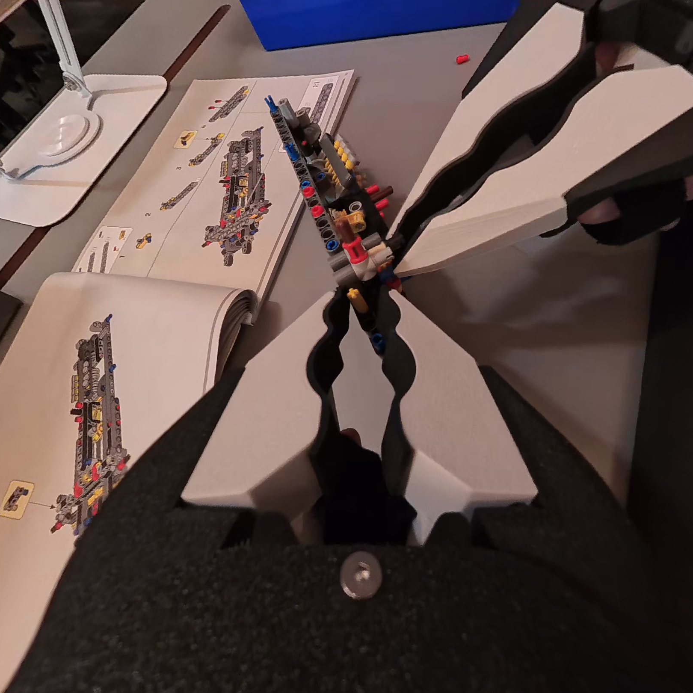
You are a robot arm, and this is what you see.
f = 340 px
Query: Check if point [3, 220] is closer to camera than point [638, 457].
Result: No
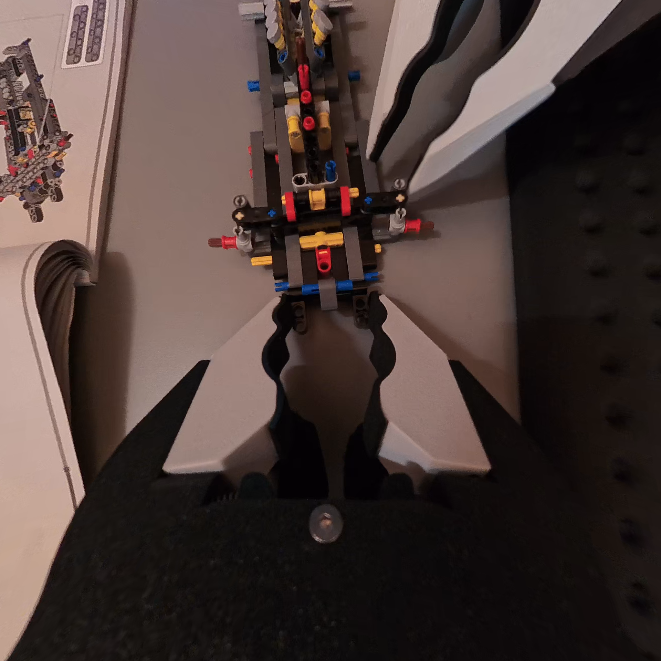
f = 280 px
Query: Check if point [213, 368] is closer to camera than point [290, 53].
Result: Yes
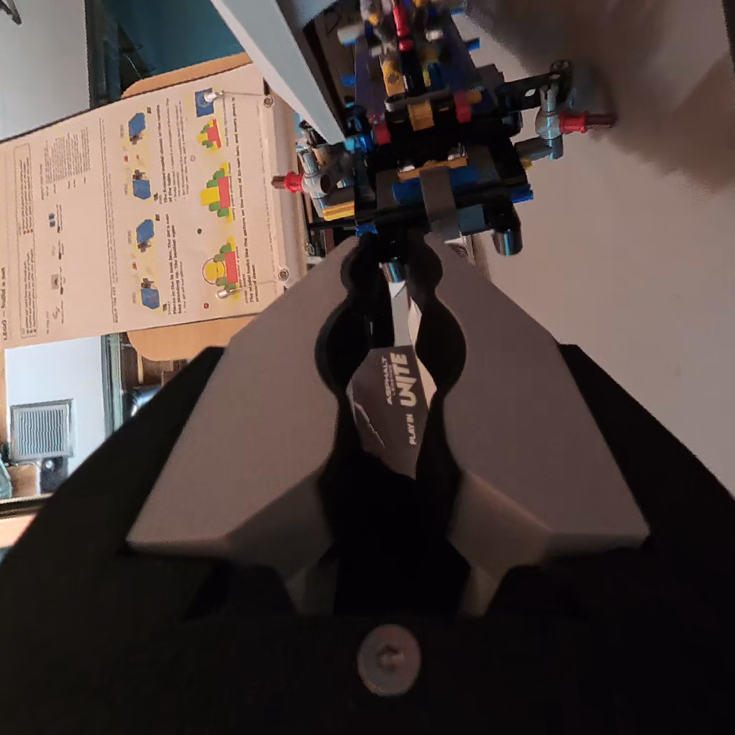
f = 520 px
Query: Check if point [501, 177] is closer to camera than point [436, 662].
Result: No
